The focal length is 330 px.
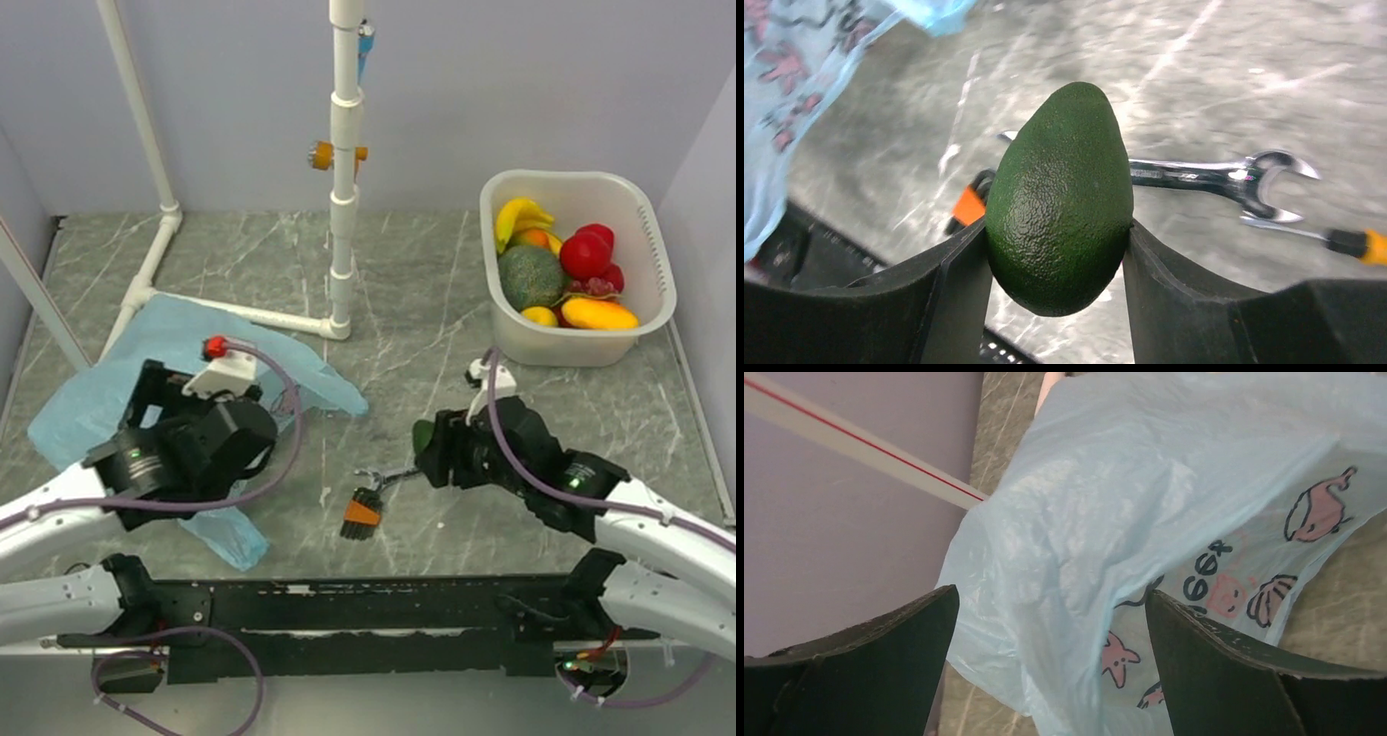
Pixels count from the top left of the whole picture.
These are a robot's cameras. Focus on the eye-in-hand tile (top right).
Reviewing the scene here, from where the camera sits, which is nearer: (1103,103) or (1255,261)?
(1103,103)

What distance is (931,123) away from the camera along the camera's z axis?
30.1cm

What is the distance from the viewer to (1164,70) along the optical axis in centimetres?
22.3

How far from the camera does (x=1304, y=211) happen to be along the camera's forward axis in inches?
7.57

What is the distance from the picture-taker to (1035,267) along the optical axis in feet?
0.36

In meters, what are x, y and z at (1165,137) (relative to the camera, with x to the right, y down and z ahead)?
(0.068, -0.030, 0.223)

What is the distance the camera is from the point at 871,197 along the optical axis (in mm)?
334

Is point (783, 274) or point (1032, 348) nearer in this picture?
point (1032, 348)

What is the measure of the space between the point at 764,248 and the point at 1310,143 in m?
0.54

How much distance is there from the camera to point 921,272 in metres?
0.08

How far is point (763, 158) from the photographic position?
27.9cm

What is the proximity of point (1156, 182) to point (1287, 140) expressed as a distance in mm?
82

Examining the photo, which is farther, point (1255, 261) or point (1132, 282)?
point (1255, 261)

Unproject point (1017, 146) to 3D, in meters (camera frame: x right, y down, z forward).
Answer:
(-0.018, -0.013, 0.127)

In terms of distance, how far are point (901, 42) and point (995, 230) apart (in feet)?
0.92

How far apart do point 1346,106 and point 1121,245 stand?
16.7 cm

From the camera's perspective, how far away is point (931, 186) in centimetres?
30.3
